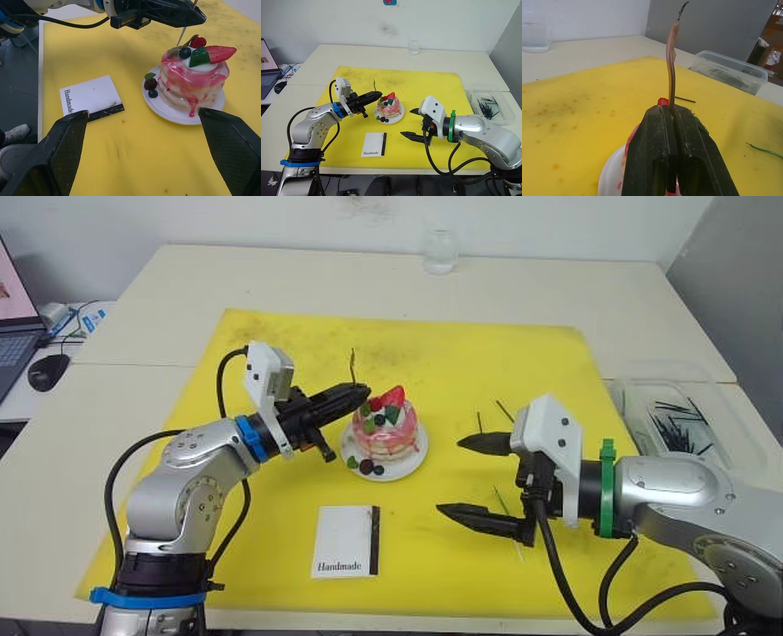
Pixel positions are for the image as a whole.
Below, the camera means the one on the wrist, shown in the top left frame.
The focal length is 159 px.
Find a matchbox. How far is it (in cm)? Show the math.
Pixel: (91, 97)
Edges: (62, 108), (117, 92)
Size in pixels = sqrt((117 - 62)**2 + (108 - 92)**2) = 57 px
True size ~ 8.5 cm
Distance = focal length * true size / size in pixels = 159 * 8.5 / 57 = 23.7 cm
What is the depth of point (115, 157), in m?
0.19
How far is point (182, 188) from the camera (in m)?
0.17
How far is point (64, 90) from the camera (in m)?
0.25
